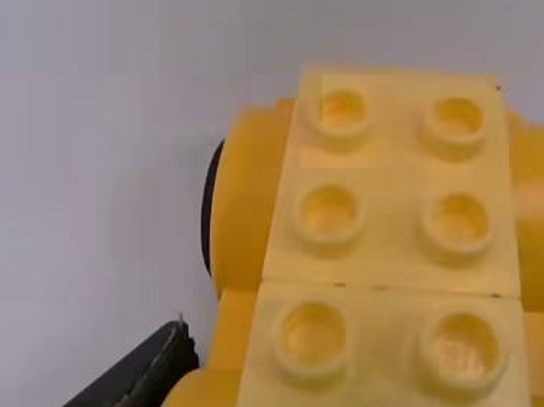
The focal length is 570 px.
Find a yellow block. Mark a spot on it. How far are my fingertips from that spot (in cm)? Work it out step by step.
Where the fingertips would meet: pixel (361, 356), depth ≈ 9.5 cm
Yellow block: pixel (395, 391), depth ≈ 5.7 cm
Forward = object depth - fingertip depth = 5.7 - 9.5 = -3.8 cm
Right of the fingertips ≈ 0.3 cm
Down from the fingertips ≈ -1.0 cm
Distance = √(forward² + right² + down²) = √((-3.8)² + 0.3² + (-1.0)²) = 3.9 cm
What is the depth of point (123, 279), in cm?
10.9
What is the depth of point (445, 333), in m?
0.060
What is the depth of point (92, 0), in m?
0.157
